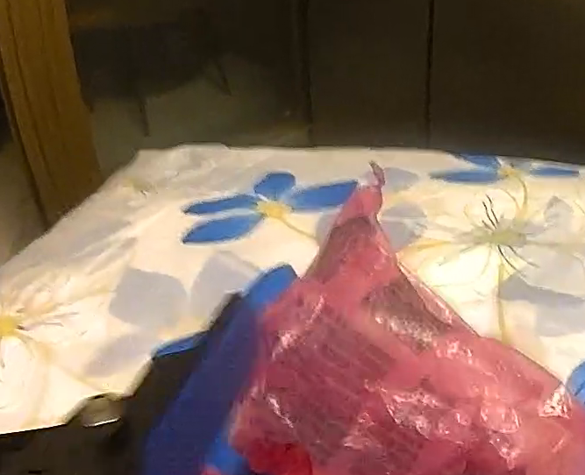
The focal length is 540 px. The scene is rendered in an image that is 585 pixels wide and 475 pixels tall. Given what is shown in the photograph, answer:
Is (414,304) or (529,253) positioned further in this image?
(529,253)

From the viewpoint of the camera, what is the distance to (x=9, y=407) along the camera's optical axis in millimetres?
191

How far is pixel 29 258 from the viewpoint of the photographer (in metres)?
0.317

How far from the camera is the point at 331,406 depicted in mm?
114

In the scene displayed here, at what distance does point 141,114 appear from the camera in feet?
3.463

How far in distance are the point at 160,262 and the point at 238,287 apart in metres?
0.049

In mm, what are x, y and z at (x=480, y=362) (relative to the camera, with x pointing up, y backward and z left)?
(-26, -103, -37)

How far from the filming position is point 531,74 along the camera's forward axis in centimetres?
68.6

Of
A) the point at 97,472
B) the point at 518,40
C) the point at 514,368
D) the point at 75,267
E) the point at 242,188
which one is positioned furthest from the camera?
the point at 518,40

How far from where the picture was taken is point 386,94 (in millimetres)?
943

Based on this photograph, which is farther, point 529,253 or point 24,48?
point 24,48

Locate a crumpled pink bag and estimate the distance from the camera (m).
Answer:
(411, 429), 0.105 m

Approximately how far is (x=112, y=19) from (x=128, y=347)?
33.72 inches

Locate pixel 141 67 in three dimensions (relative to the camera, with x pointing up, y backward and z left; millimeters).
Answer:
(318, -1008, 311)

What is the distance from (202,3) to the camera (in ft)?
3.345

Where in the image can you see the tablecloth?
(534, 228)

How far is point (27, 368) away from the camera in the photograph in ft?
0.686

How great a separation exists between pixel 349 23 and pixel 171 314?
834mm

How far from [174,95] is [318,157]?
794 mm
